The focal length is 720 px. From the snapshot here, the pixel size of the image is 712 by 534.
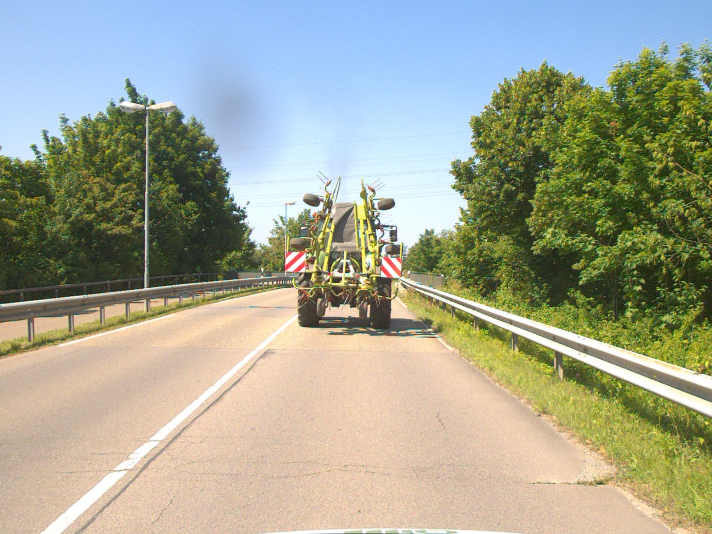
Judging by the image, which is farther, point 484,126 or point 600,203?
point 484,126

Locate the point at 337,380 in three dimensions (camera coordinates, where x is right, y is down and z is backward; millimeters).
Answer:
(-254, 1451, -9624)

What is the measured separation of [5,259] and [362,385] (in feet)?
66.7

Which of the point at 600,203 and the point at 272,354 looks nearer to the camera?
the point at 272,354

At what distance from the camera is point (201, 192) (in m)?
46.4

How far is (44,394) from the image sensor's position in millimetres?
8359

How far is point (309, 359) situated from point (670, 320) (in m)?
8.49

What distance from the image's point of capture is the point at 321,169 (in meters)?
16.0

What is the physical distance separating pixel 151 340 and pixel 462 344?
615cm

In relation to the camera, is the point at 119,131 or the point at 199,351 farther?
the point at 119,131

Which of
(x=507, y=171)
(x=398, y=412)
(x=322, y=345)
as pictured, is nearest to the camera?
(x=398, y=412)

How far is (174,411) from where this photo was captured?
7.54 metres

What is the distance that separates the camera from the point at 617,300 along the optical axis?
22231 mm

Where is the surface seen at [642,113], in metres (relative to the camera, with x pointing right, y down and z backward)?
(7.13, -3.63, -17.77)

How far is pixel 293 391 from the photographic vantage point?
876 centimetres

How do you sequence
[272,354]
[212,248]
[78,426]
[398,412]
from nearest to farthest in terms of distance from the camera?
[78,426], [398,412], [272,354], [212,248]

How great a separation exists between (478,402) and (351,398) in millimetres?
1461

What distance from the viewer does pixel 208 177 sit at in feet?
159

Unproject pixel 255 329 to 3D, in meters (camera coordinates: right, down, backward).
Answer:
(-2.33, 1.40, -16.76)

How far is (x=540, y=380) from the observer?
9.00 metres

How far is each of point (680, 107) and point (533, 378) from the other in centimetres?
1180

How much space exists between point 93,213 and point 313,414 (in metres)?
29.4

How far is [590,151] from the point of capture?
59.3ft
